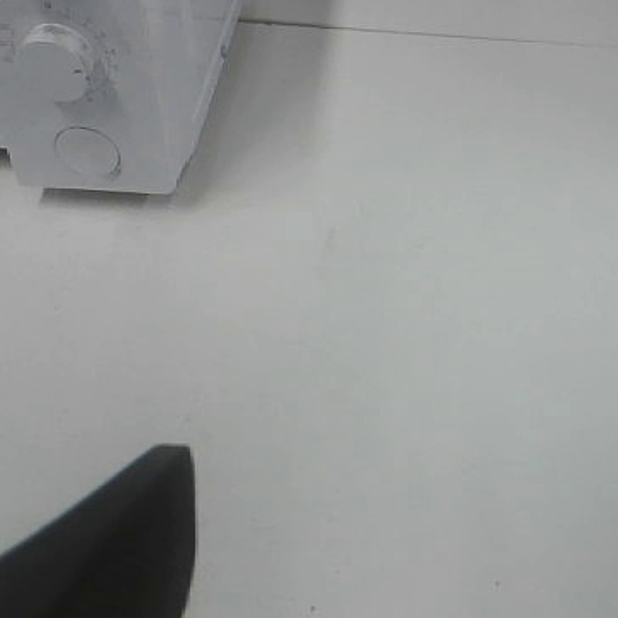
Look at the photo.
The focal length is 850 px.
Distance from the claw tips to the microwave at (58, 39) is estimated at 0.399m.
